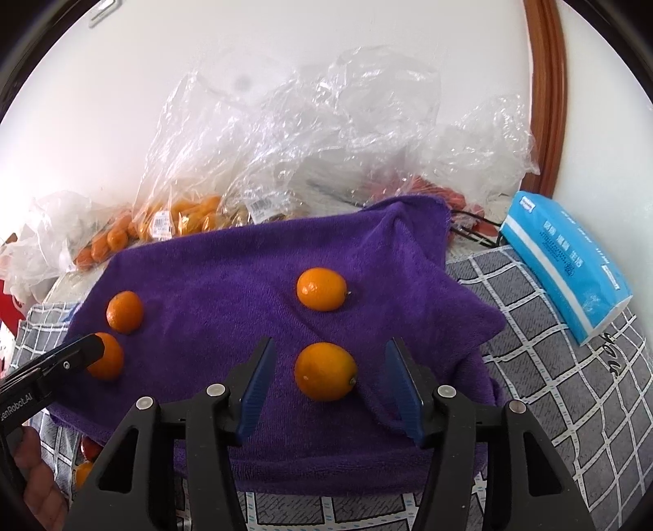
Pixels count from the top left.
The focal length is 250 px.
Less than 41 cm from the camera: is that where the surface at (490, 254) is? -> Yes
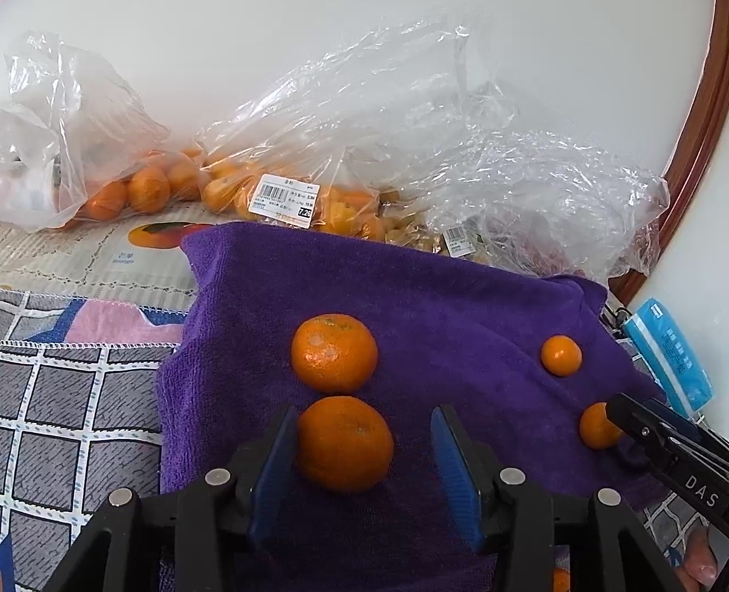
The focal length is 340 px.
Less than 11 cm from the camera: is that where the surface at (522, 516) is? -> Yes
